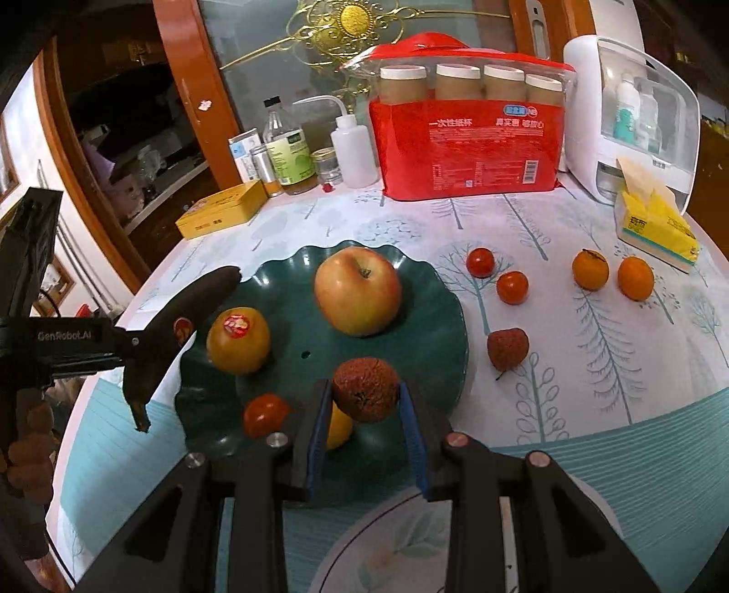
When you look at this photo, can you tell me which of the two, the banana at (182, 319) or pixel (281, 150), is positioned farther away from the camera that took it?
Answer:
pixel (281, 150)
How much distance separates the camera from the red lychee-like fruit at (508, 349)?
Answer:
163 millimetres
Depth to pixel (351, 347), please.
Answer:
214 millimetres
Tell me the distance from the viewpoint to the tabletop at (570, 365).
Answer:
166 millimetres
Find the depth of pixel (339, 225).
Answer:
359 millimetres
